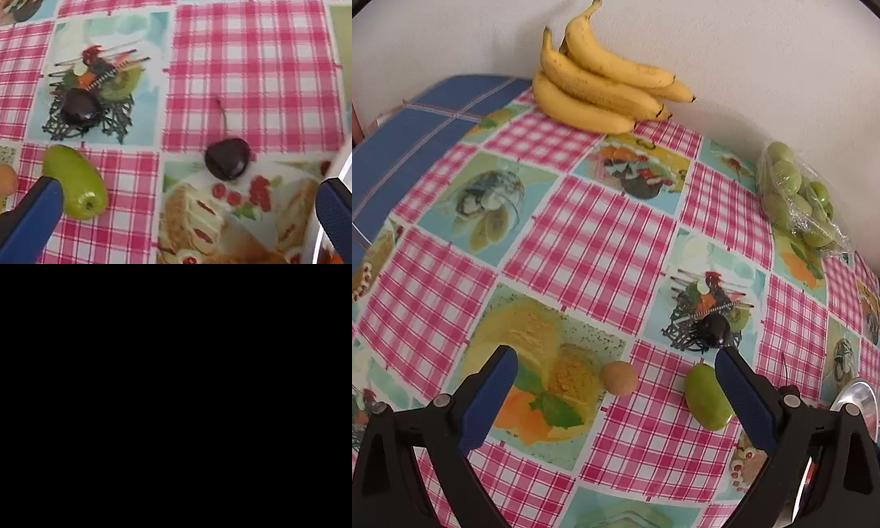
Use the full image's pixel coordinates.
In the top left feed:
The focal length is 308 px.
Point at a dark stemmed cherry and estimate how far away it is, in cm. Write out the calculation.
Location: (227, 157)
Edges: (204, 159), (249, 159)
Size in pixels = 249 - 204 = 45 px
Actual size ~ 2.6 cm
Depth = focal length * actual size / size in pixels = 308 * 2.6 / 45 = 17.8 cm
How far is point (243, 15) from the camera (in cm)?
23.8
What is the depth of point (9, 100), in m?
0.254
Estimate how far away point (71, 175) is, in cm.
17.6
